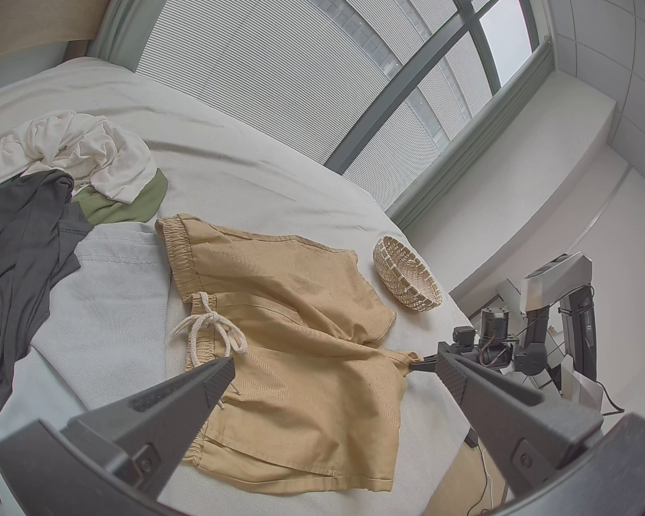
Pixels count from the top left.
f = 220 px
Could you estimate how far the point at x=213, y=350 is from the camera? Approx. 20.4 cm.
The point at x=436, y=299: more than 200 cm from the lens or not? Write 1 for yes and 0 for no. 0
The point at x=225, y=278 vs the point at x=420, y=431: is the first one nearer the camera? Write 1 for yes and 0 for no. 1
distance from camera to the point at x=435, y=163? Approx. 162.4 cm.
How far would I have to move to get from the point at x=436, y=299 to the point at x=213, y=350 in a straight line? Approx. 65.1 cm.
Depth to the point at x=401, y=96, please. Approx. 114.4 cm.
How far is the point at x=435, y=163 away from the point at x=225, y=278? Approx. 195.2 cm.
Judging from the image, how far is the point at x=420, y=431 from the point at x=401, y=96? Approx. 165.6 cm.
